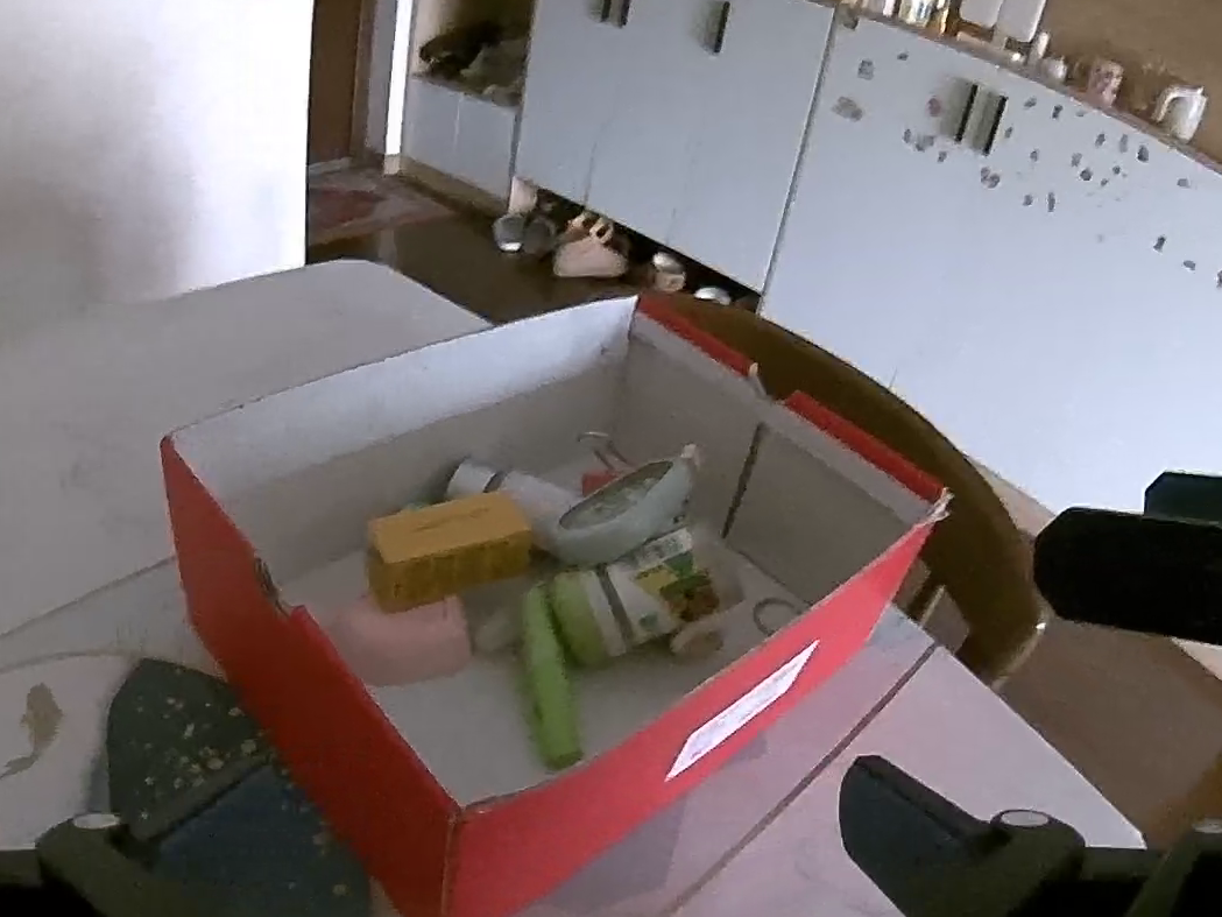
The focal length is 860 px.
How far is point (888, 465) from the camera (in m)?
0.439
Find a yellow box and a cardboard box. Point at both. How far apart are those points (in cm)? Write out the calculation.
Yellow box: pixel (444, 550), depth: about 39.7 cm
Cardboard box: pixel (528, 402), depth: about 48.6 cm
Offset in the image plane: about 9.1 cm
Depth offset = 48.6 - 39.7 = 8.9 cm
Straight-line distance = sqrt(offset in the image plane^2 + depth offset^2) = sqrt(9.1^2 + 8.9^2) = 12.7 cm
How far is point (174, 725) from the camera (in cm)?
35.2
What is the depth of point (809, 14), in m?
1.665
